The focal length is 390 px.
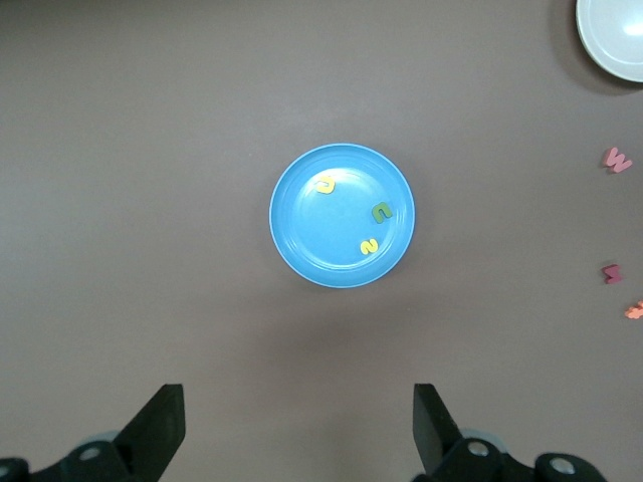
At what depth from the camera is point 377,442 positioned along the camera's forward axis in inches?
23.83

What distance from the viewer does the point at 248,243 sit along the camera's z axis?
564 mm

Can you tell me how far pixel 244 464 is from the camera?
2.020 feet

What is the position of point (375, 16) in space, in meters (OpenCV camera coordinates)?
(0.068, -0.306, 0.516)

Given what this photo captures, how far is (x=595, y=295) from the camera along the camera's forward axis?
565mm

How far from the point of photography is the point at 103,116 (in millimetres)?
542

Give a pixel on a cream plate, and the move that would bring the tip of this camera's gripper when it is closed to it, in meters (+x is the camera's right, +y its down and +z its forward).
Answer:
(614, 30), offset (0.387, -0.342, 0.339)

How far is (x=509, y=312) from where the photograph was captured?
0.571 meters

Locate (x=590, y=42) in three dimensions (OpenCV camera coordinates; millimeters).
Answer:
(344, -263, 500)

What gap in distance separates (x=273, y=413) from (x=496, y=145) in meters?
0.514

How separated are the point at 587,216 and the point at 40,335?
0.829m

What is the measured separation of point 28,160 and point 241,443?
20.78 inches

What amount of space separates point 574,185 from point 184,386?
0.645 meters

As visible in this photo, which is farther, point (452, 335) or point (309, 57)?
point (452, 335)

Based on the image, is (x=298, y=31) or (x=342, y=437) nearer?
(x=298, y=31)

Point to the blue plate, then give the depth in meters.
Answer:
(322, 242), 0.555 meters

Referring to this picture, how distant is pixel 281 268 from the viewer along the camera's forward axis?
0.568 metres

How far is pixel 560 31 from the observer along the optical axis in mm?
514

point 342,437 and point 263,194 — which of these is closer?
point 263,194
